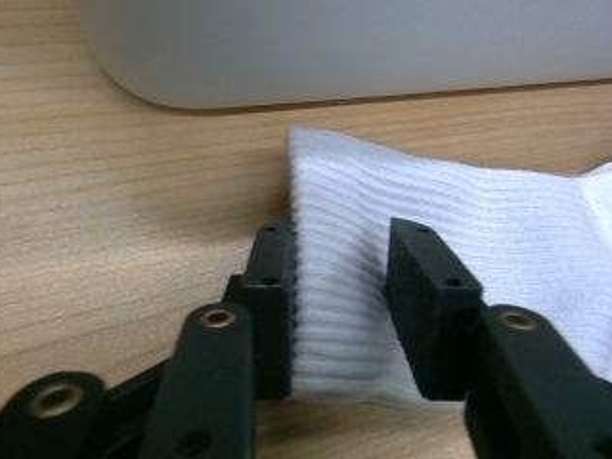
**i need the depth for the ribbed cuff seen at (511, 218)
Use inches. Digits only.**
6.9

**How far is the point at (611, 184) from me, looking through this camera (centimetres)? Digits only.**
20.8

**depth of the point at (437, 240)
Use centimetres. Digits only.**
9.5

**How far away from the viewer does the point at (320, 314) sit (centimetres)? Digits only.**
10.1

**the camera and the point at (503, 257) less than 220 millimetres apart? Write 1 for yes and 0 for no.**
1

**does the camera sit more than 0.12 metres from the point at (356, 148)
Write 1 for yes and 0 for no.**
1

